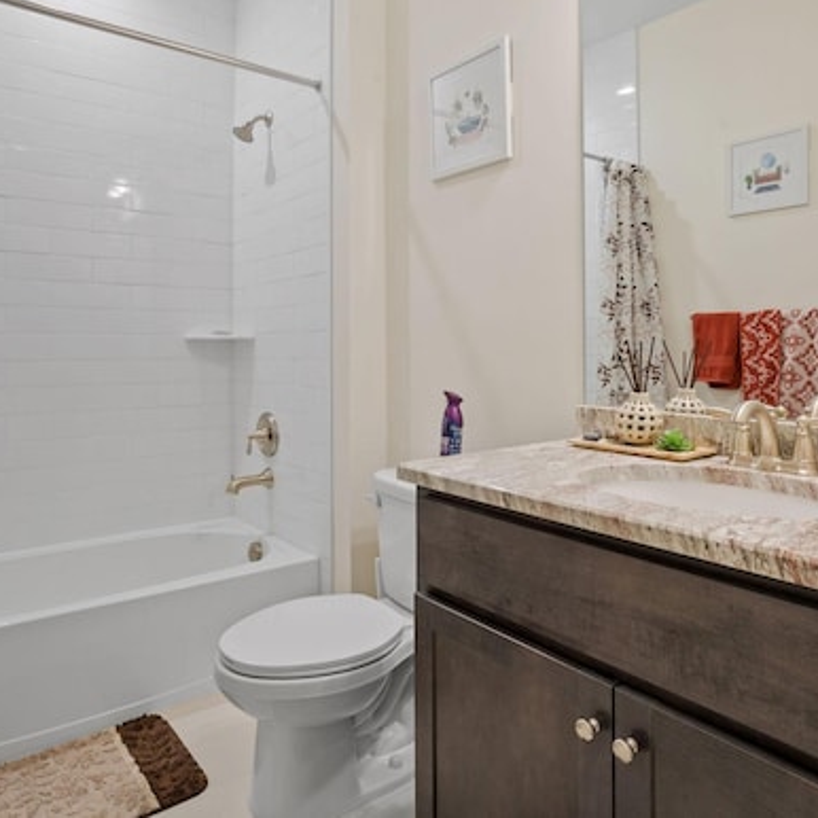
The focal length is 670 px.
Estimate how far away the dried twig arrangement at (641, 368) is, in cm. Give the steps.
Edge pixels: (638, 339), (638, 393)
True size ≈ 11.9 cm
Size in the image = 393 - 339 = 54 px
Depth = focal length * true size / size in the image = 670 * 11.9 / 54 = 147.6 cm
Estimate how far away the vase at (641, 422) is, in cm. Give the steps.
Edge pixels: (638, 391), (638, 446)
True size ≈ 11.1 cm
Size in the image = 446 - 391 = 55 px
Depth = focal length * true size / size in the image = 670 * 11.1 / 55 = 135.2 cm
